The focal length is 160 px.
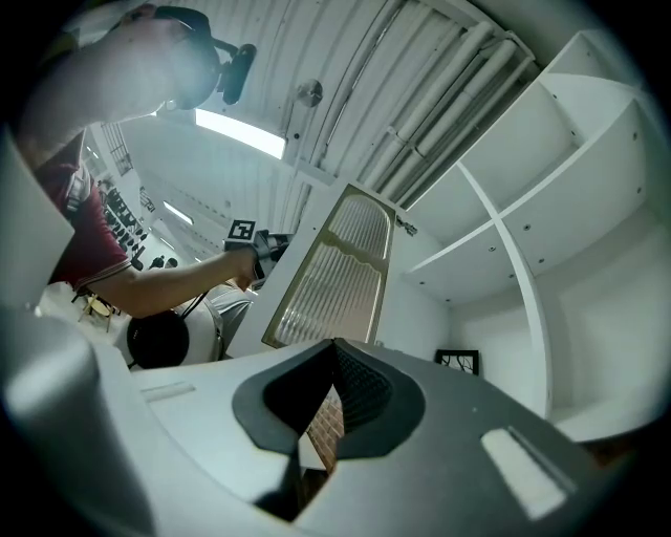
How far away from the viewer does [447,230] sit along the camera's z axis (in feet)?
1.889

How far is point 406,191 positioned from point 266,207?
2.067 meters

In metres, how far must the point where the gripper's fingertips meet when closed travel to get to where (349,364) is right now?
0.027

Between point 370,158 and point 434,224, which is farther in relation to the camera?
point 370,158

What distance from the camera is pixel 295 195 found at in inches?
78.21

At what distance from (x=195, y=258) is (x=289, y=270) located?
616.0 centimetres

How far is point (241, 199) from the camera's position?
235.3 cm

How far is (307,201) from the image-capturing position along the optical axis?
2017mm

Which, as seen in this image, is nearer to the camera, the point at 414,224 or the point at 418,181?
the point at 414,224

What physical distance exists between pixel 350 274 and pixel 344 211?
8.22 inches

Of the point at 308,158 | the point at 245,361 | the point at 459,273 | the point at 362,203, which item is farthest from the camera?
the point at 308,158

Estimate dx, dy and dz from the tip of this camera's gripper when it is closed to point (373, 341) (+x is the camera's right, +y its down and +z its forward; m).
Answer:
(0.086, 0.109, 0.202)

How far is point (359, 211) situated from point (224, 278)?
0.419 m

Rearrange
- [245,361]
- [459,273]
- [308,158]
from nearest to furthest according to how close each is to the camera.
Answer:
1. [245,361]
2. [459,273]
3. [308,158]

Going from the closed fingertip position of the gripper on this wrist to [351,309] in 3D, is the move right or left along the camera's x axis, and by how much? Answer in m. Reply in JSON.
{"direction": "right", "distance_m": 0.041}

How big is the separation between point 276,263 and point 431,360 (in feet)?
1.518

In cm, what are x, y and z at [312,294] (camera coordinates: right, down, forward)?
(-4.6, 6.0, 31.5)

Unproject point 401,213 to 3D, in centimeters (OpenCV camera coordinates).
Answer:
(25.6, -20.1, 58.2)

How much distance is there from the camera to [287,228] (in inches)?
101.40

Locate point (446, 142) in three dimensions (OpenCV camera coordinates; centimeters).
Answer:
(71.0, -78.9, 74.3)

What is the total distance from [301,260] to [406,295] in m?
0.288

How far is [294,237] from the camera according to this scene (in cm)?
36.3

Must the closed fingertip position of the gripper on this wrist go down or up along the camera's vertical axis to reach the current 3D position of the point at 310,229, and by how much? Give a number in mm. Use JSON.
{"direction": "up", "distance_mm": 142}

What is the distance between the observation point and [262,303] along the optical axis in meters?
0.271

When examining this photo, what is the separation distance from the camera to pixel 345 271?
0.369 m

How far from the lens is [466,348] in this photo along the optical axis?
12.96 inches

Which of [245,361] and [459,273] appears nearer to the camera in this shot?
[245,361]
